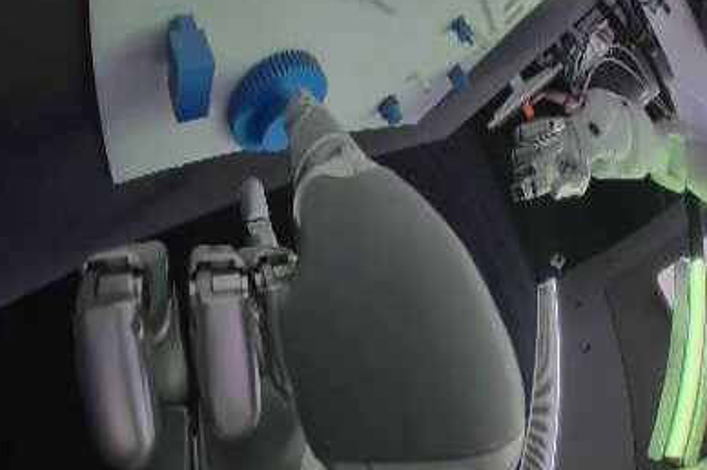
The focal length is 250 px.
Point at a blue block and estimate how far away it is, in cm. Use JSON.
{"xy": [188, 66], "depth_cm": 6.3}
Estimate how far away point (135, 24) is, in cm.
5.8
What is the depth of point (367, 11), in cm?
11.7
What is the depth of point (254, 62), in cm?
10.9
